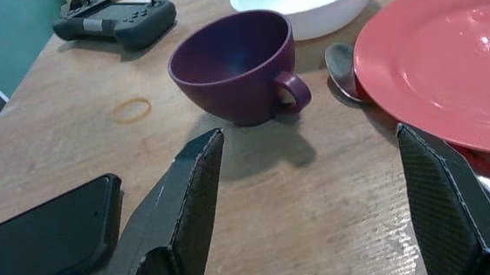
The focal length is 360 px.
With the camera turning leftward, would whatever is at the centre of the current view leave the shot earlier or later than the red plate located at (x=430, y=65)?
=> Later.
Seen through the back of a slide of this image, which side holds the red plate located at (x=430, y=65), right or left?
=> Left.
